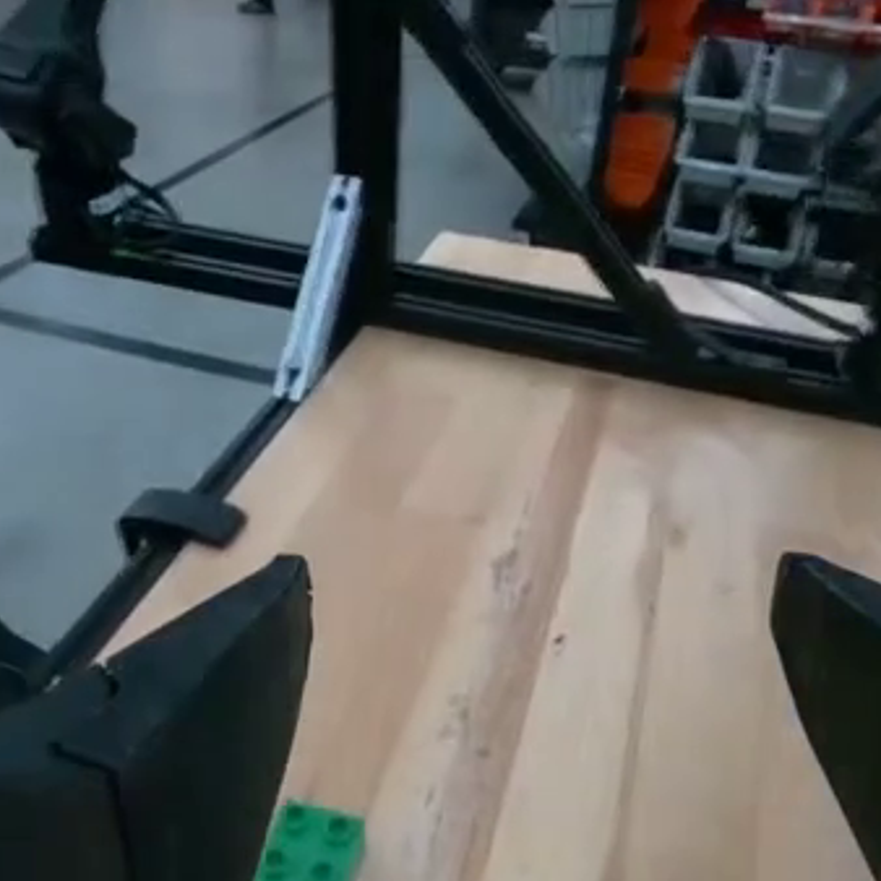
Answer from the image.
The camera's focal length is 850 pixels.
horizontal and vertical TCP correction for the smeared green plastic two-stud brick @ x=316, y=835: left by 6 cm; down by 17 cm
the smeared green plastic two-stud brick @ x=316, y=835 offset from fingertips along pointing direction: 13 cm
